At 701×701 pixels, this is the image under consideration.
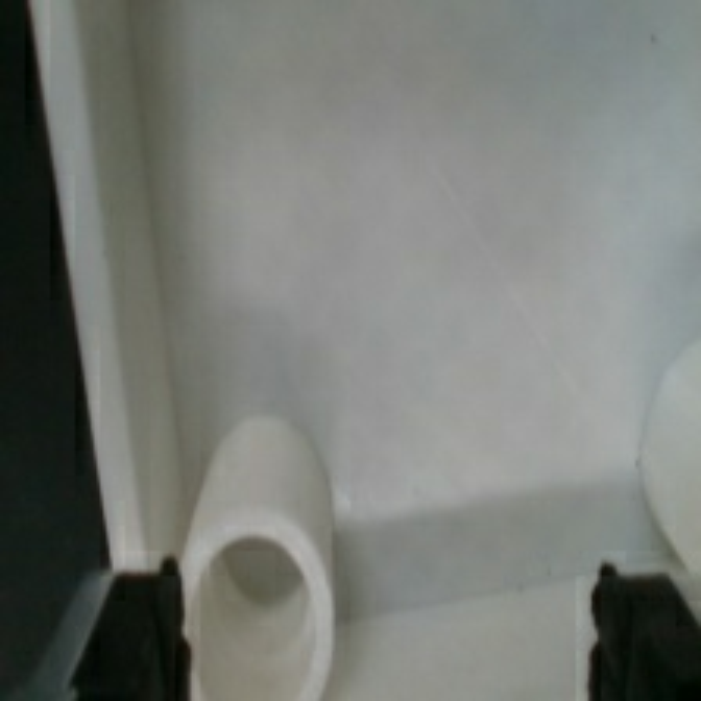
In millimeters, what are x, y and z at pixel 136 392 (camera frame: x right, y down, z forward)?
(-41, 5, 93)

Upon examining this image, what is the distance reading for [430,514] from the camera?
0.124 meters

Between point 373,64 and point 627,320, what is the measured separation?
2.82 inches

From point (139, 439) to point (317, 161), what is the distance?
48 millimetres

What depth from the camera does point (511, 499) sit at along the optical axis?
0.125 meters

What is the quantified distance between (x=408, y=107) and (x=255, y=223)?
0.037 meters

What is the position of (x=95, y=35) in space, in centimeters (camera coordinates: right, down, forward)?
(-4.5, -3.0, 8.6)

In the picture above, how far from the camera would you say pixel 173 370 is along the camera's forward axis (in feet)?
0.369

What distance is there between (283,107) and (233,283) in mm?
24

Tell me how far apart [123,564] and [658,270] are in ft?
0.410

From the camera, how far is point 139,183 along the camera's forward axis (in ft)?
0.335

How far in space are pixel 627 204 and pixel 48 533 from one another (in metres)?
0.147

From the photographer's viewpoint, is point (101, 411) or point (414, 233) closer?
point (101, 411)

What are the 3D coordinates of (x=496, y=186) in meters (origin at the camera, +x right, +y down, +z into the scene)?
(0.032, -0.021, 0.114)

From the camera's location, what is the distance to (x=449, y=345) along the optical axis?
0.118 m

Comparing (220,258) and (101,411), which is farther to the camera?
(220,258)

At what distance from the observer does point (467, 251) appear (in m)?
0.115

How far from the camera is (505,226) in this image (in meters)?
0.115

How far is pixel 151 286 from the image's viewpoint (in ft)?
0.347

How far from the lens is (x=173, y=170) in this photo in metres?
0.105

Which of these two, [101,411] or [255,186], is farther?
[255,186]
